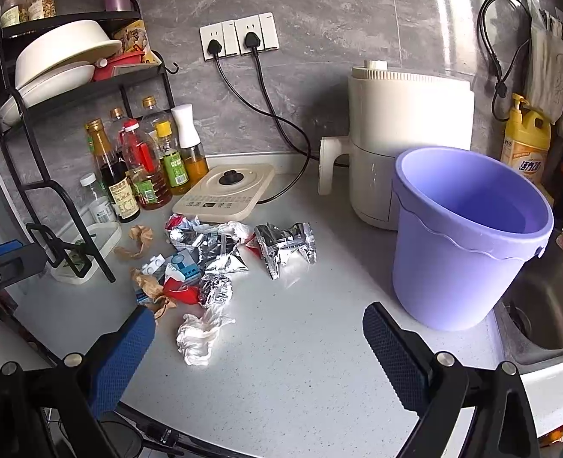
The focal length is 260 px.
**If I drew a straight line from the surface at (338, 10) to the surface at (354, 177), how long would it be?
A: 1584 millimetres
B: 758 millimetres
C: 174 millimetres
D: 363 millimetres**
D

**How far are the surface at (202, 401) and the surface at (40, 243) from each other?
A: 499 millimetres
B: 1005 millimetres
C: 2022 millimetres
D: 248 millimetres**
A

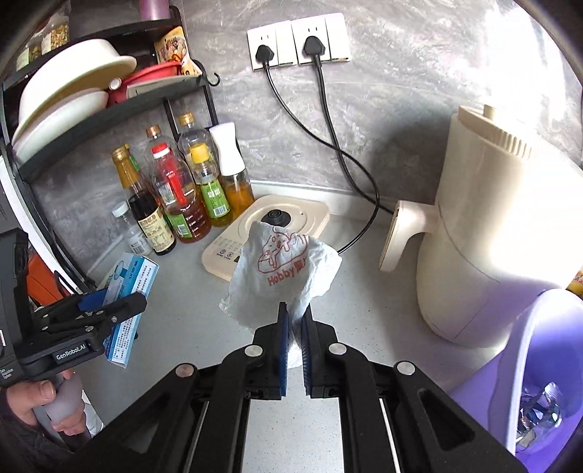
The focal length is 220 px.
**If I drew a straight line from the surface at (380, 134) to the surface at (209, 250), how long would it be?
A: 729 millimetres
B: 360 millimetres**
B

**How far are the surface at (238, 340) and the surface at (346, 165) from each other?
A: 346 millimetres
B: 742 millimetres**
A

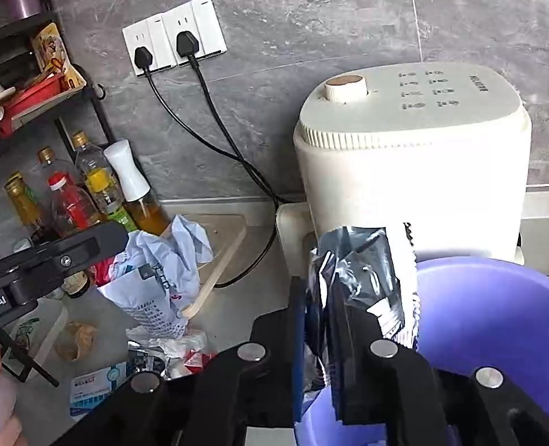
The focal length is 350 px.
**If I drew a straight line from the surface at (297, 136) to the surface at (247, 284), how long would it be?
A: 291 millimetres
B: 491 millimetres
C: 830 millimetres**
A

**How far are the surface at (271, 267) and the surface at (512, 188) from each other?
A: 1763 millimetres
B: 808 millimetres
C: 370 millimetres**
C

